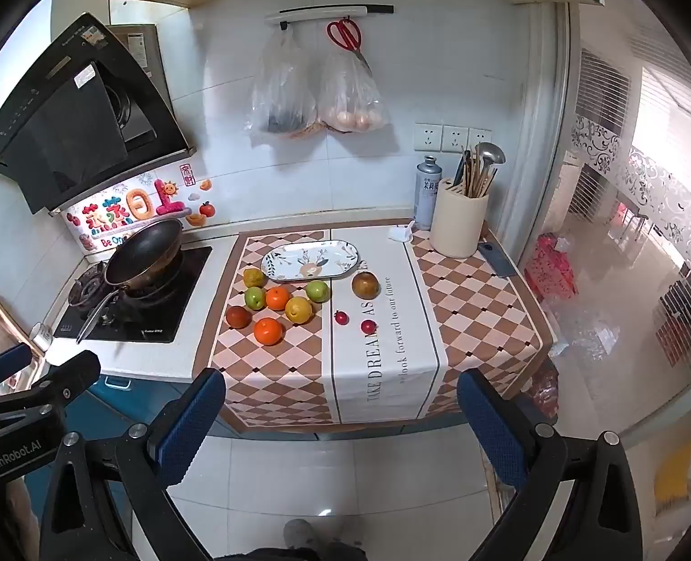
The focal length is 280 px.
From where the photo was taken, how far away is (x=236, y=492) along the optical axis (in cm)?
93.4

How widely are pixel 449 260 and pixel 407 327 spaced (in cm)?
28.7

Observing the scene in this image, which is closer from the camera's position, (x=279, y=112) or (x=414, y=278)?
(x=279, y=112)

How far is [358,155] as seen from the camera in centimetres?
80.8

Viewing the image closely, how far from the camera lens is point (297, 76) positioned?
21.80 inches

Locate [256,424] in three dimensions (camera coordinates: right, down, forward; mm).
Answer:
(-268, 431, 732)

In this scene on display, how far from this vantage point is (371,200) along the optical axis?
927 millimetres

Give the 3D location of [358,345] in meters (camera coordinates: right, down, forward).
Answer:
(0.030, 0.145, 0.608)

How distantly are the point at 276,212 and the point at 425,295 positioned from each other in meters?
0.58

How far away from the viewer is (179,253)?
0.77m

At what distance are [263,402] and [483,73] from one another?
1116mm

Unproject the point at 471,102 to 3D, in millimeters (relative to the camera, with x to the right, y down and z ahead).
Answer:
(388, -551, 667)

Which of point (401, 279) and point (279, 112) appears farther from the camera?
point (401, 279)

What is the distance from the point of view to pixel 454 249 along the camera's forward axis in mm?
781

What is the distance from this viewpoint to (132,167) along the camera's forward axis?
2.110 feet

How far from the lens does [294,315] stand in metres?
0.63

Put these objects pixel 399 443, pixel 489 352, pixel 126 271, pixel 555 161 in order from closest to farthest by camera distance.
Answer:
pixel 489 352 < pixel 555 161 < pixel 126 271 < pixel 399 443

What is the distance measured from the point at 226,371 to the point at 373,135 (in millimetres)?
760

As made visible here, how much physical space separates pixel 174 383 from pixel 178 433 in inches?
28.01

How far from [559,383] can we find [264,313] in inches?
51.32

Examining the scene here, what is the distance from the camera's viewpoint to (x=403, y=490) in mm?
942

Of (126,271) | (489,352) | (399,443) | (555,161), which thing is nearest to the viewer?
(489,352)
